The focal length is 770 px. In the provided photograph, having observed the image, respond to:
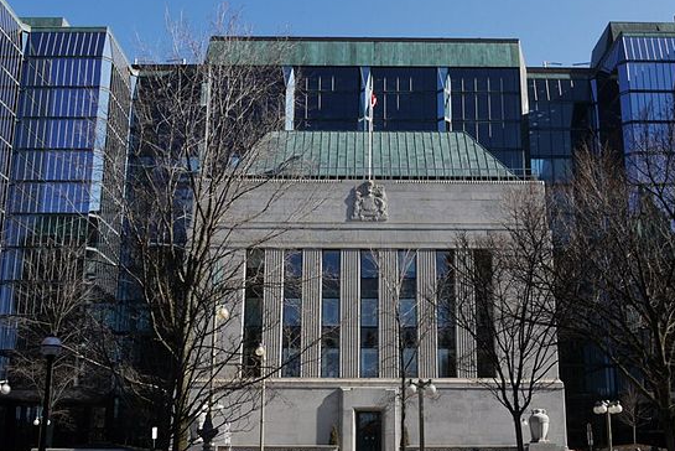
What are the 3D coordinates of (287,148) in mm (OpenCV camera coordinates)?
(-3664, -5746, 57958)

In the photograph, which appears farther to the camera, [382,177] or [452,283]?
[382,177]

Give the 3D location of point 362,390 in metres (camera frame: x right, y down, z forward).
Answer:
(1.71, 11.42, 52.98)

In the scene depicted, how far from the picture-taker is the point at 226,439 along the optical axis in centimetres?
4897

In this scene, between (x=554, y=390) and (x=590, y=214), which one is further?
(x=554, y=390)

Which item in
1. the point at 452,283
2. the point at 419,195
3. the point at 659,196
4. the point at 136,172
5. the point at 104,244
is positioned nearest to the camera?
the point at 659,196

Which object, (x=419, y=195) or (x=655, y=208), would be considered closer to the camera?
(x=655, y=208)

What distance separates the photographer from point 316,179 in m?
57.5

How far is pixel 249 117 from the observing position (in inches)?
985

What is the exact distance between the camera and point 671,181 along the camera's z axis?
19904mm

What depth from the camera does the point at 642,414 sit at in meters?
69.4

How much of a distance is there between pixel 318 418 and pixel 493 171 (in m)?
23.0

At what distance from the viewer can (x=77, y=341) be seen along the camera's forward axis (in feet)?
163

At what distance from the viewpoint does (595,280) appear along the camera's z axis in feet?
74.4

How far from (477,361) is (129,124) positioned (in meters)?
28.2

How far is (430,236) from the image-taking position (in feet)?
184

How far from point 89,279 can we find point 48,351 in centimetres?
4397

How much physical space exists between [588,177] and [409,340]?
3052 cm

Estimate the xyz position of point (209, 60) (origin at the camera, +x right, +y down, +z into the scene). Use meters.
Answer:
(-3.77, -4.90, 23.31)

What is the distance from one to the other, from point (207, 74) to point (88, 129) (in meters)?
6.25

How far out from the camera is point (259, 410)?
172ft

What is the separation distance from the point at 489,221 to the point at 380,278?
351 inches

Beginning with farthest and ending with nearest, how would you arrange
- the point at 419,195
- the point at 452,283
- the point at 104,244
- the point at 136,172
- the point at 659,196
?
the point at 104,244 → the point at 419,195 → the point at 452,283 → the point at 136,172 → the point at 659,196
